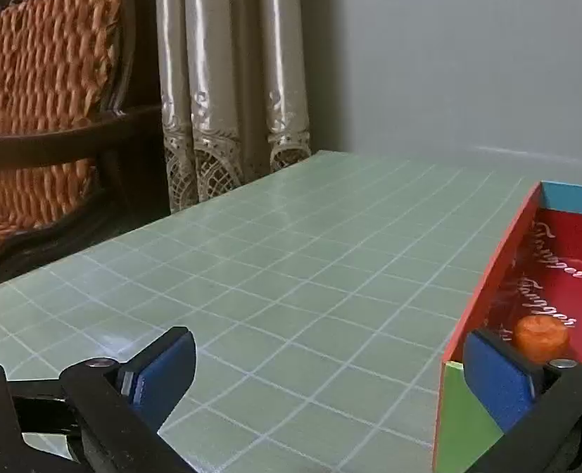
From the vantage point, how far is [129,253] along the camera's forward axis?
1.384 ft

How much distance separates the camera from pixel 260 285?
14.06 inches

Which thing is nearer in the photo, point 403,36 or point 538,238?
point 538,238

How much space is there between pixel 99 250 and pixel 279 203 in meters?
0.181

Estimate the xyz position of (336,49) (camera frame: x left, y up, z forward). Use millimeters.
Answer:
(-63, 269, 727)

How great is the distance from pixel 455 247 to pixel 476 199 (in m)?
0.123

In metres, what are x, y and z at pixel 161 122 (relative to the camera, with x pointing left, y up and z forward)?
(0.198, 0.171, 0.772)

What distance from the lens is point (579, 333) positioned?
0.264 metres

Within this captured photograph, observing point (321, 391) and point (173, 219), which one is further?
point (173, 219)

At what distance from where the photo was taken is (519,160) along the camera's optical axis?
0.606m

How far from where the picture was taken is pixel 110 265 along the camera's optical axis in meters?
0.401

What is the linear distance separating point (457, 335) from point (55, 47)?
980 mm

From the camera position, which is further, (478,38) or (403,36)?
(403,36)

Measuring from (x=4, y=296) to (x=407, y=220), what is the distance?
0.337m

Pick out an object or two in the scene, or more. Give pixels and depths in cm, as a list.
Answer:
- box (480,308): 21.2 cm
- wooden bench (1,146): 58.9 cm

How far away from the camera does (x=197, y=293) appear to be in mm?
349

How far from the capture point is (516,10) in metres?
0.547

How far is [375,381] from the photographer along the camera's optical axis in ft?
0.827
